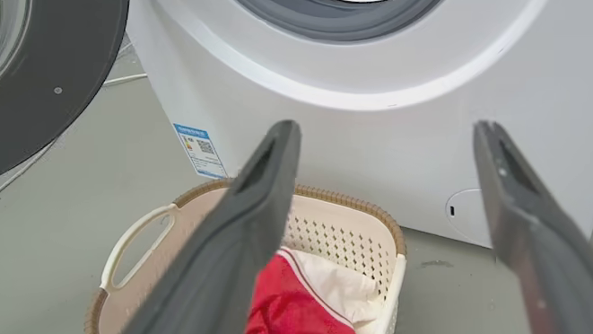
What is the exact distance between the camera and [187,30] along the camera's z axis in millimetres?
557

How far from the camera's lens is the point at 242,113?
0.615 m

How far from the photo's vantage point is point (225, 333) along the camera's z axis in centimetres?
7.5

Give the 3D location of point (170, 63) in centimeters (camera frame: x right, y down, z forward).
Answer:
(-16.7, -14.1, 61.8)

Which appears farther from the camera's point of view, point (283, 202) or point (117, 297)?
point (117, 297)

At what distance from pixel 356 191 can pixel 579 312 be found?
547 mm

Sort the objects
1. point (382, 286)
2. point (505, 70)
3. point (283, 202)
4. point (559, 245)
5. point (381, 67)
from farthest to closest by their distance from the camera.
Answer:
point (382, 286)
point (381, 67)
point (505, 70)
point (283, 202)
point (559, 245)

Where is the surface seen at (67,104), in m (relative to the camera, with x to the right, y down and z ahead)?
(-0.254, -0.073, 0.541)

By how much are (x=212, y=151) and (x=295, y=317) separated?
12.24 inches

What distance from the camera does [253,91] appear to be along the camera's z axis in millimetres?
570

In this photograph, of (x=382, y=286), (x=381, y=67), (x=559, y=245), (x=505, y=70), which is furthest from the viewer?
(x=382, y=286)

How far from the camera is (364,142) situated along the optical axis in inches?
20.97

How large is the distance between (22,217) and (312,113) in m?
0.627

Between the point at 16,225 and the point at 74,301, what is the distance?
0.253 metres

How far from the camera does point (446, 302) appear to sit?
562mm

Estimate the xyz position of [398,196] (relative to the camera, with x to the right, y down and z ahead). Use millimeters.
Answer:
(133, 38, 574)

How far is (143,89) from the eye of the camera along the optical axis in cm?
115.8

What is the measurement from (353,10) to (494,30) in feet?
0.506

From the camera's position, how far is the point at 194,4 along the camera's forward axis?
0.547 m

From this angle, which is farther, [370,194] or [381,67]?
[370,194]

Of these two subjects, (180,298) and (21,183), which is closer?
(180,298)

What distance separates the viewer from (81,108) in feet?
1.819

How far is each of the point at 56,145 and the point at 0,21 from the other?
64.3cm
